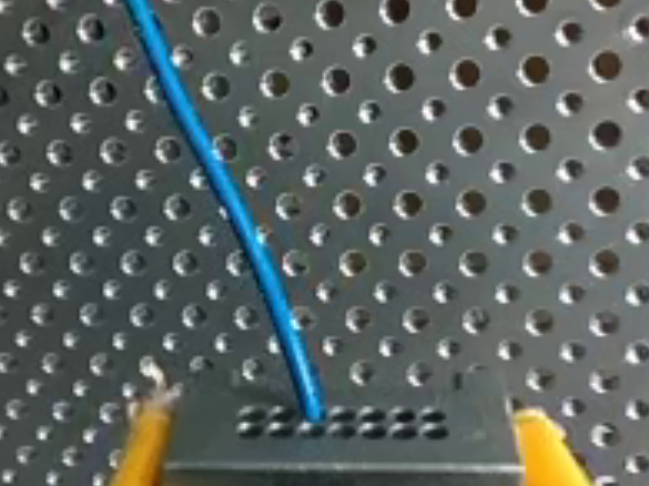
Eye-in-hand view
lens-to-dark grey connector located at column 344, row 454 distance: 0.11 metres.
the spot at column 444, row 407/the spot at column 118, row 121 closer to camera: The spot at column 444, row 407.
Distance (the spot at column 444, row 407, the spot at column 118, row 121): 0.24 metres.
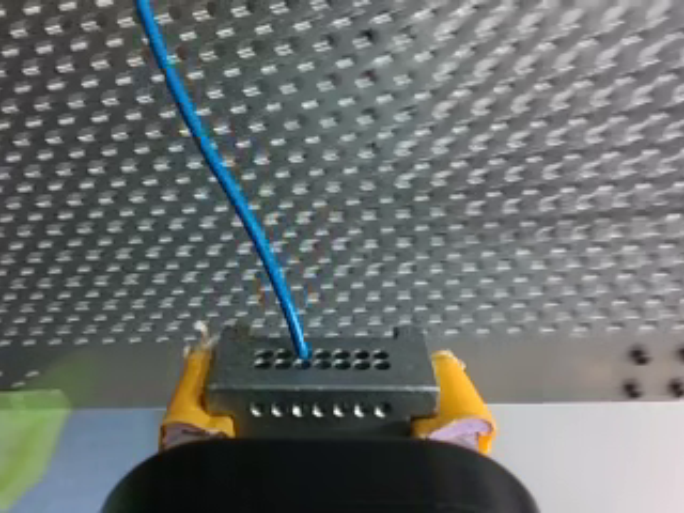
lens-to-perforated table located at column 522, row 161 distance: 0.36 metres.
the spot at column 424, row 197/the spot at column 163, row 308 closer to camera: The spot at column 424, row 197.
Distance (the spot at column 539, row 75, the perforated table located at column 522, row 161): 0.05 metres.
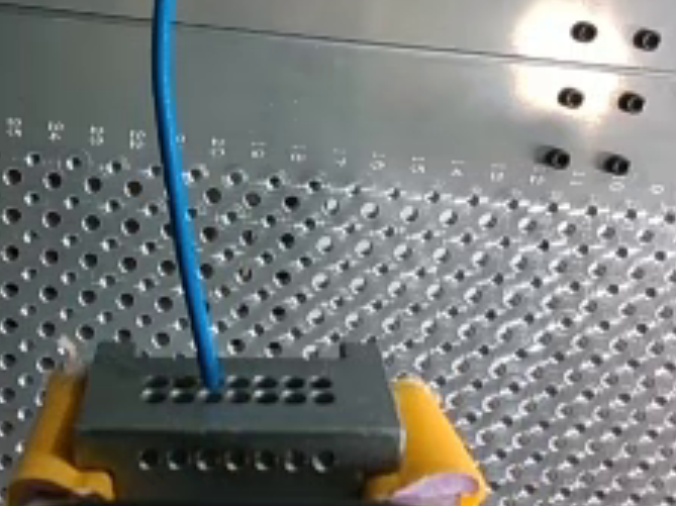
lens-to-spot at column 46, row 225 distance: 0.45 metres.
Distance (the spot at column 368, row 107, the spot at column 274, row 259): 0.09 metres.
